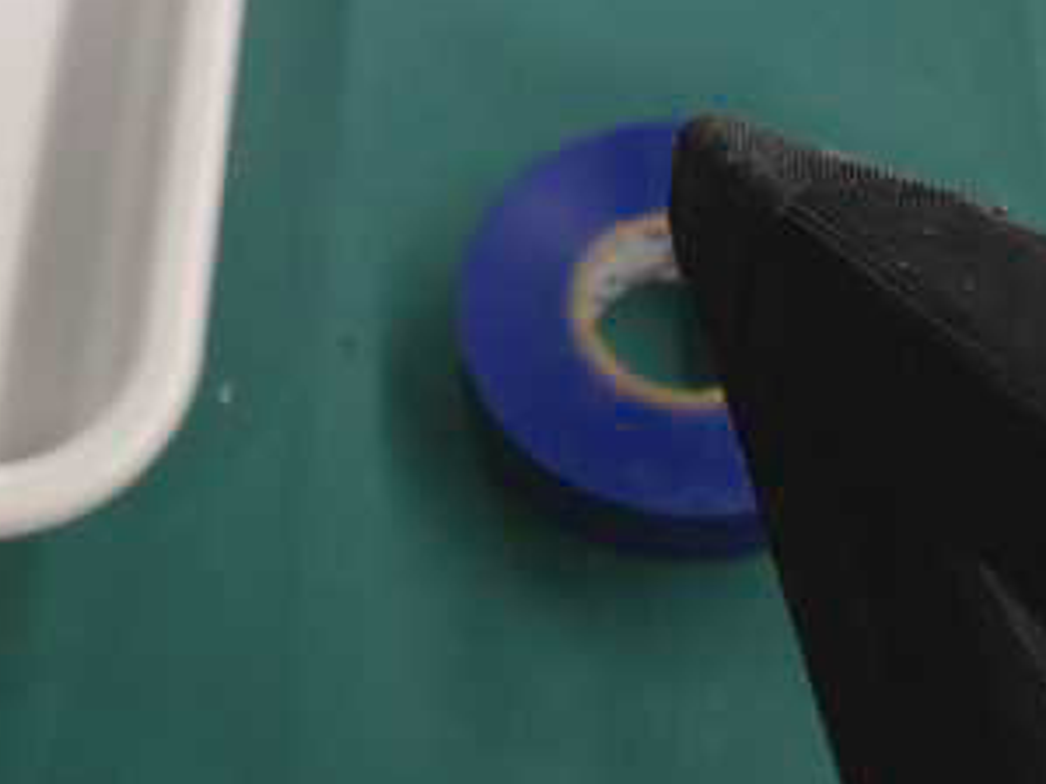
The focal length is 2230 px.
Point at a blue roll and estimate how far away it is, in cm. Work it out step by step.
Location: (624, 453)
Edge pixels: (552, 154), (634, 548)
Span in the image = √((634 - 552)² + (548 - 154)²) = 402 px
Physical span ≈ 7.0 cm
Distance from the camera = focal length × physical span / span in the image = 2230 × 7.0 / 402 = 38.8 cm
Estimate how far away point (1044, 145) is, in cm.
40.5
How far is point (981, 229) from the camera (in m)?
0.131
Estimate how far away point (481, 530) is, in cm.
37.2
